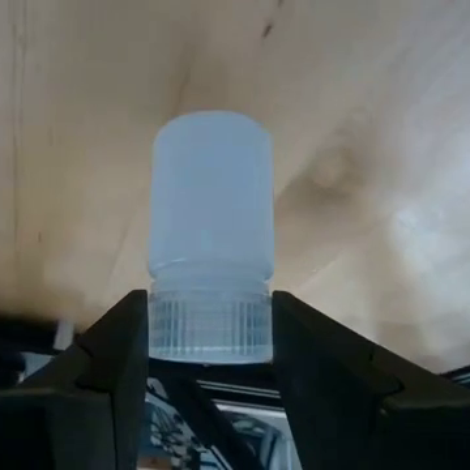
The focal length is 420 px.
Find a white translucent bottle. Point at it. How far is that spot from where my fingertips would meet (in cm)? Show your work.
Where the fingertips would meet: pixel (212, 312), depth ≈ 11.0 cm
White translucent bottle: pixel (212, 226), depth ≈ 10.4 cm
Ahead = object depth − fingertip depth = 10.4 − 11.0 = -0.6 cm
Right of the fingertips ≈ -0.1 cm
Down from the fingertips ≈ -2.2 cm
Total distance = √(ahead² + right² + down²) = √((-0.6)² + (-0.1)² + (-2.2)²) = 2.3 cm
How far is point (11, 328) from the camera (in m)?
0.288
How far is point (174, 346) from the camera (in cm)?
10.0
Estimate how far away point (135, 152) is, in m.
0.142
